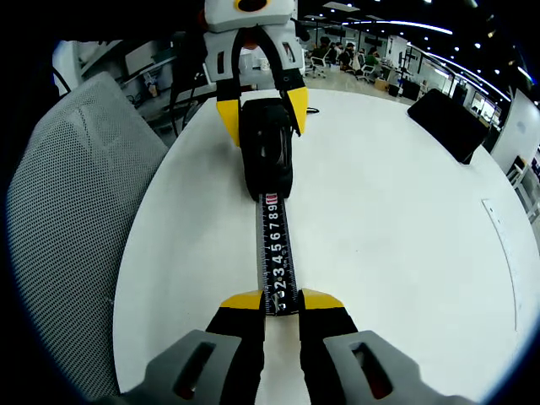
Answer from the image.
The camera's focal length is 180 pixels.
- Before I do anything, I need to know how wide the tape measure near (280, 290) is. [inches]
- Probably around 0.9 in.
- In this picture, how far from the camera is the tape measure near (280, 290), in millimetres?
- That's 110 mm.
